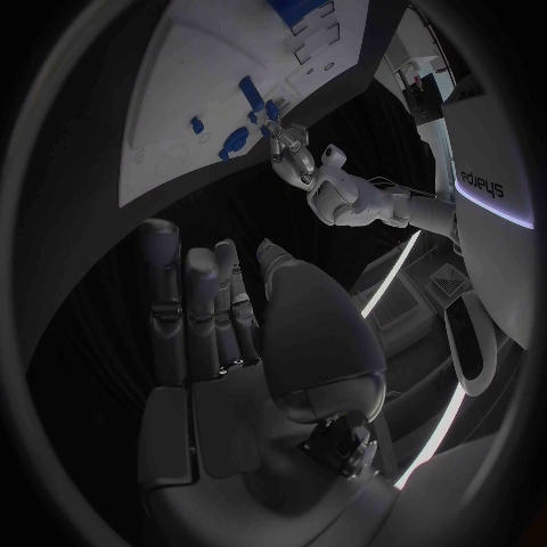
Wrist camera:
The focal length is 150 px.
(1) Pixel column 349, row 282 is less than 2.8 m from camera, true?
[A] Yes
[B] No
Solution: A
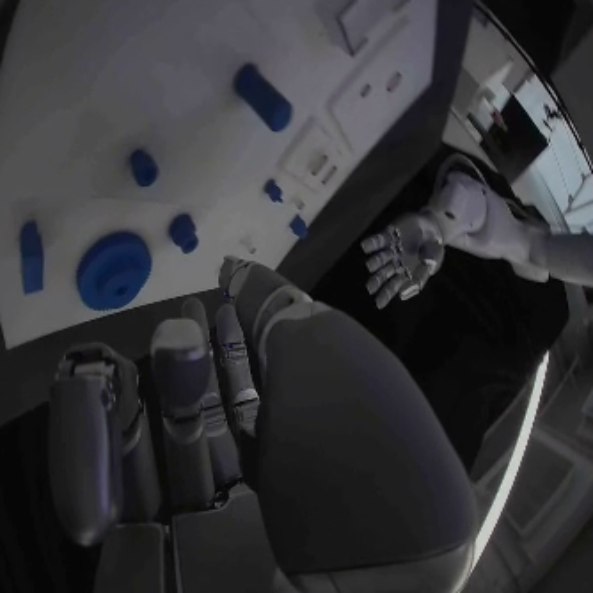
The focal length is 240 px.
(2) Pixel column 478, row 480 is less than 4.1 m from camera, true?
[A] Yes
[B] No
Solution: A
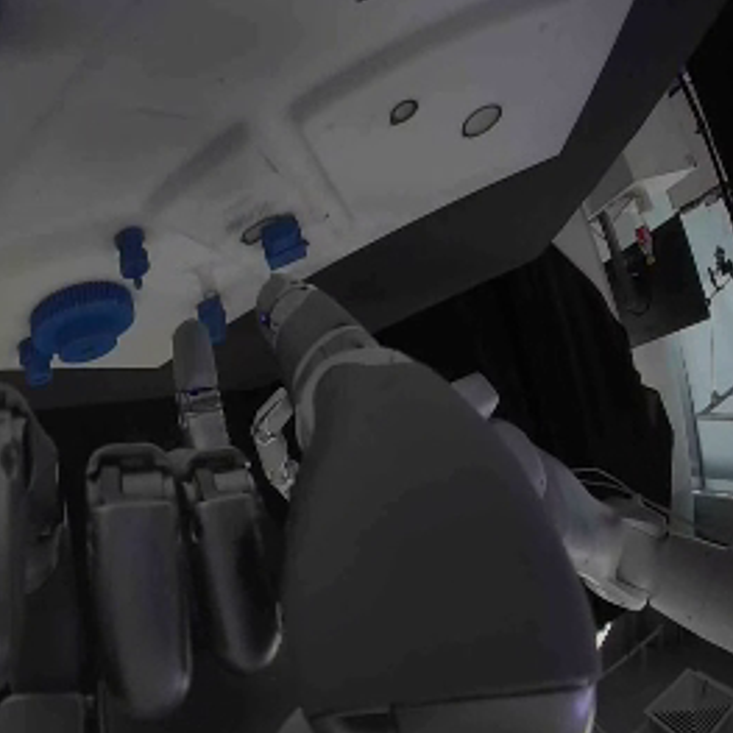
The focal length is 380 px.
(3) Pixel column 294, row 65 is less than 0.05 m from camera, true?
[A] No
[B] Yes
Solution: A
